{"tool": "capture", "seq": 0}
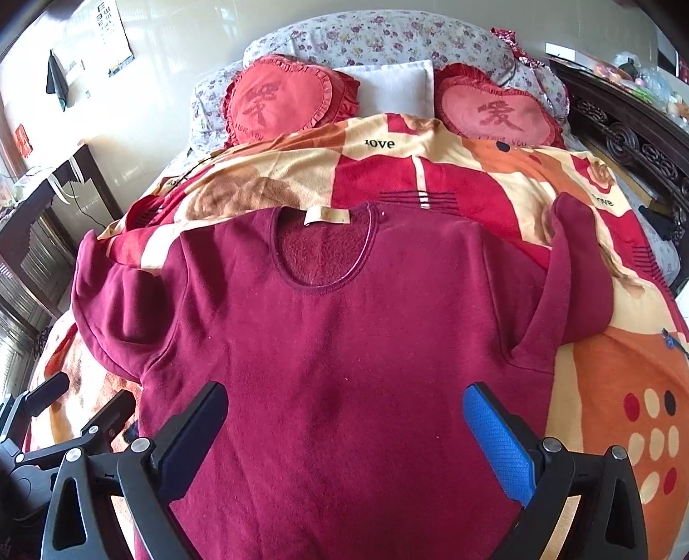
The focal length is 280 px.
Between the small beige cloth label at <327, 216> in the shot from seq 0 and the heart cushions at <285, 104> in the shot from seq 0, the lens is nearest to the small beige cloth label.
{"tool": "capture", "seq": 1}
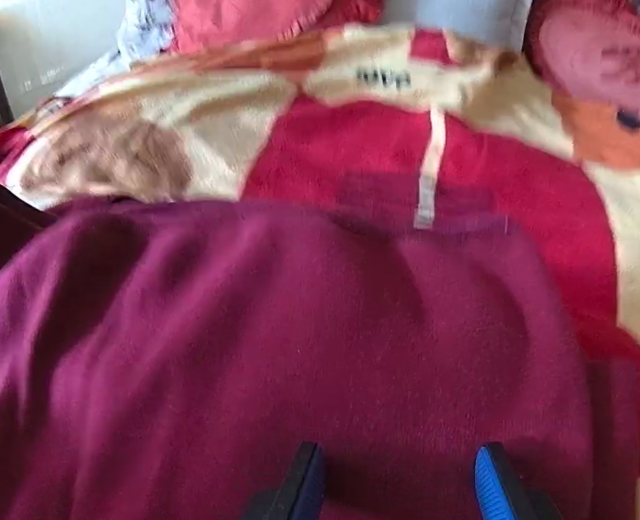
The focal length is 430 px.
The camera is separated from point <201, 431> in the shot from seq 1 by 13 centimeters.
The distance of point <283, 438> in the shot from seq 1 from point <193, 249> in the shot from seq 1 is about 9 centimeters.
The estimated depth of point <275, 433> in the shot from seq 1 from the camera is 12 centimeters.
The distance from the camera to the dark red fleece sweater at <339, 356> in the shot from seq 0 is 23 centimeters.
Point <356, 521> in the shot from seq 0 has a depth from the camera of 14 centimeters.
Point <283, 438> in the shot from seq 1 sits 12 centimeters from the camera.
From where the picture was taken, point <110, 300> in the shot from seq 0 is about 28 centimeters away.
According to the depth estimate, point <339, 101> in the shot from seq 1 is 37 centimeters from the camera.
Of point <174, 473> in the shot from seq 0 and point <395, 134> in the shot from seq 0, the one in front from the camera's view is point <174, 473> in the shot from seq 0.
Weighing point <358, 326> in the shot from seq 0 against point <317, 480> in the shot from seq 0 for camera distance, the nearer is point <317, 480> in the shot from seq 0.
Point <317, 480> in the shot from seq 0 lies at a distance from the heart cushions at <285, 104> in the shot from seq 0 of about 76 centimeters.
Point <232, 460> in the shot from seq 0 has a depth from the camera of 18 centimeters.
